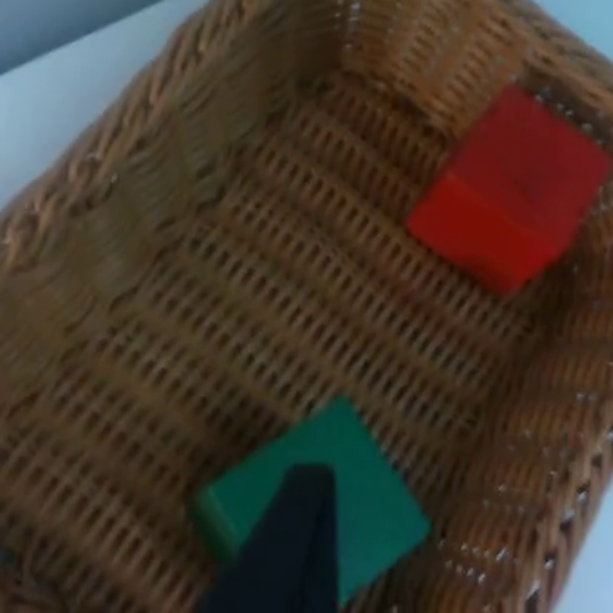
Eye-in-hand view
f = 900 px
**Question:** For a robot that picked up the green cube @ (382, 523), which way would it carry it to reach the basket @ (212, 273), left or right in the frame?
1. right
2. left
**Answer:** 2.

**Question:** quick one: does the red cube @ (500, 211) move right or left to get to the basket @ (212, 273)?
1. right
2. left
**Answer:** 2.

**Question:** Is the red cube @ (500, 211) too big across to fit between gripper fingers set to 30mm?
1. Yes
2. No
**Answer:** 1.

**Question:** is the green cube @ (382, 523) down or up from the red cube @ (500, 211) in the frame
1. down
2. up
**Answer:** 1.

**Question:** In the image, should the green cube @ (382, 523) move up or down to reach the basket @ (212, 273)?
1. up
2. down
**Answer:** 1.

